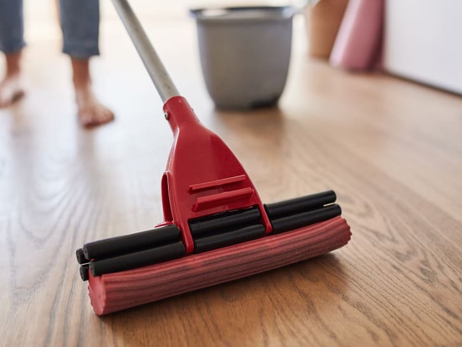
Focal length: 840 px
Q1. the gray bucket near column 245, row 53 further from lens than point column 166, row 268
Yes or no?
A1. yes

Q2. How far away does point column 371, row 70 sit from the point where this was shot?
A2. about 10.9 feet

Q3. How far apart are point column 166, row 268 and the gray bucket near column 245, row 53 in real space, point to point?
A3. about 4.1 feet

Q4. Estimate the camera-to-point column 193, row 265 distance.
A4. about 4.6 feet

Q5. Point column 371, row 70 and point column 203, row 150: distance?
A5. about 6.5 feet

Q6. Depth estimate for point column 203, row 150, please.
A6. about 4.9 feet

